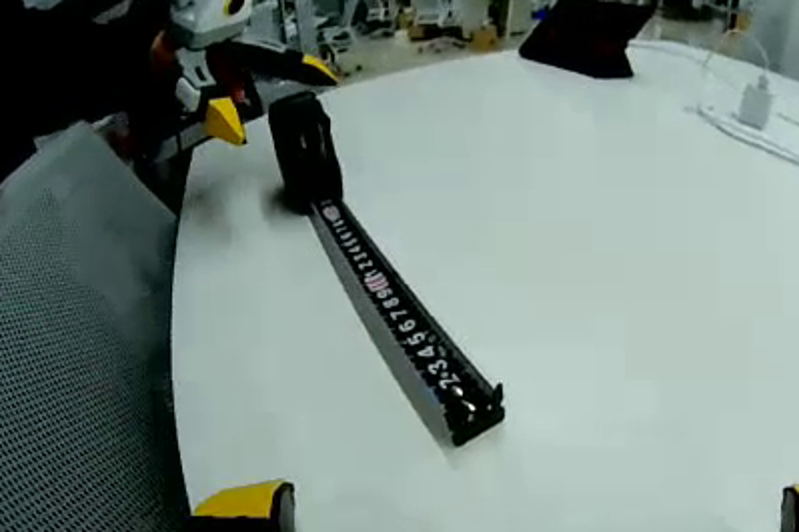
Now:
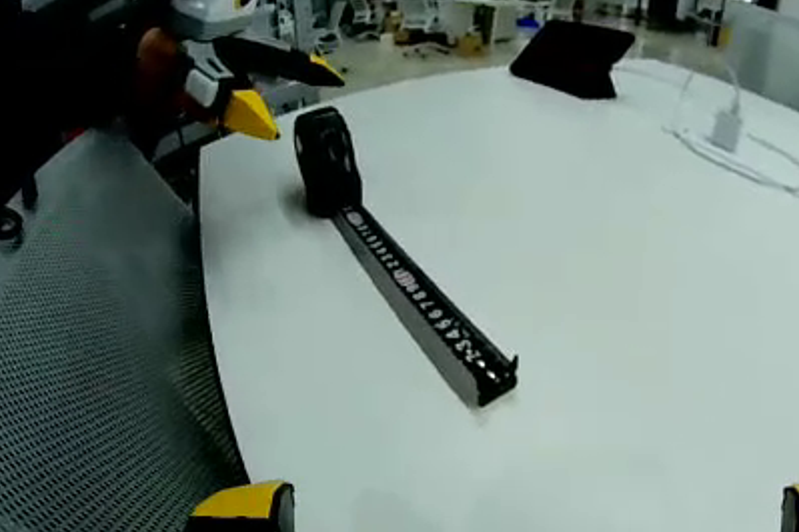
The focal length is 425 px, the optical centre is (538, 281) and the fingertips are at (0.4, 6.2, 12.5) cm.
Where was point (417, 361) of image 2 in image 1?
[386, 384]
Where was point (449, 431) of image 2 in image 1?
[422, 468]
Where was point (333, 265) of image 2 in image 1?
[306, 266]
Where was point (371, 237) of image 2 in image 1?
[346, 233]
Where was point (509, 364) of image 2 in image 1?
[493, 393]
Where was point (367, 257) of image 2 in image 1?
[339, 257]
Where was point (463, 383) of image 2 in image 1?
[435, 417]
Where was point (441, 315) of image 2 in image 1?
[414, 326]
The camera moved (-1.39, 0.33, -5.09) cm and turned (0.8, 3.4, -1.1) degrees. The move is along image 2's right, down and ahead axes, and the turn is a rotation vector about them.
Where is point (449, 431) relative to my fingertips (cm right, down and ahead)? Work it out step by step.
Match in image 1: (422, 468)
Lens distortion: too large to triangulate
Estimated depth ≈ 19.6 cm
Right of the camera ≈ -4.4 cm
Down from the camera ≈ 7.3 cm
From the fingertips = (right, down, depth) − fingertips = (-4.4, 7.3, 19.6) − (0.4, 6.2, 12.5) = (-4.8, 1.1, 7.1) cm
Between the fingers? no
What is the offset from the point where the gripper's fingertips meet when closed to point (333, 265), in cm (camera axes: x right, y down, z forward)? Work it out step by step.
Match in image 1: (306, 266)
Lens distortion: too large to triangulate
Estimated depth ≈ 28.5 cm
Right of the camera ≈ -15.0 cm
Down from the camera ≈ -1.2 cm
From the fingertips = (right, down, depth) − fingertips = (-15.0, -1.2, 28.5) − (0.4, 6.2, 12.5) = (-15.4, -7.4, 16.0) cm
Between the fingers? no
